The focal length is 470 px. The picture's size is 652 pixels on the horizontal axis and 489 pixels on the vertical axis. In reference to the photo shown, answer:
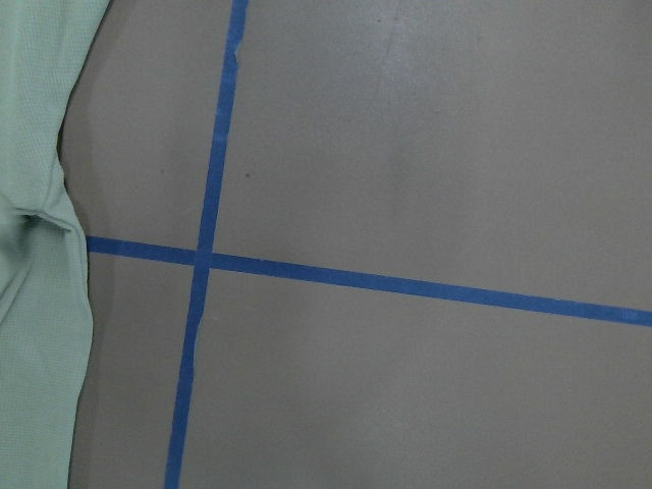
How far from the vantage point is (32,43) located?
0.974 feet

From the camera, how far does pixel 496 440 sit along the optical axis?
310mm

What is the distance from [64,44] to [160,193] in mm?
112

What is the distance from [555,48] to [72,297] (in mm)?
349

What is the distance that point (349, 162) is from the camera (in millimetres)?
304

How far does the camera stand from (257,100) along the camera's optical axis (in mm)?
302

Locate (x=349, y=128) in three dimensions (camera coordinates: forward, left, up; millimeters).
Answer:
(304, -15, 74)

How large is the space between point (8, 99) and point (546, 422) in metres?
0.403

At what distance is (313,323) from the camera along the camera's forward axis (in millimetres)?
304

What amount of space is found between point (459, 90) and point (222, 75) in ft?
0.502

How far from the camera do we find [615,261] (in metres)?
0.310

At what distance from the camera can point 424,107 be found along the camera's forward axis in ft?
1.000

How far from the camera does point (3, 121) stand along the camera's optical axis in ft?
0.957

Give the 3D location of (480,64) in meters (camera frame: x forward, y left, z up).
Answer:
(0.305, -0.099, 0.116)

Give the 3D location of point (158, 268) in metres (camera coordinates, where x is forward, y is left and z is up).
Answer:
(0.301, 0.108, -0.016)

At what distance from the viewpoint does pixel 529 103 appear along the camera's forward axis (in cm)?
30.6

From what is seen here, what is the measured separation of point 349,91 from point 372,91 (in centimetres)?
1.4

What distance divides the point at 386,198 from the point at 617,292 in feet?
0.543
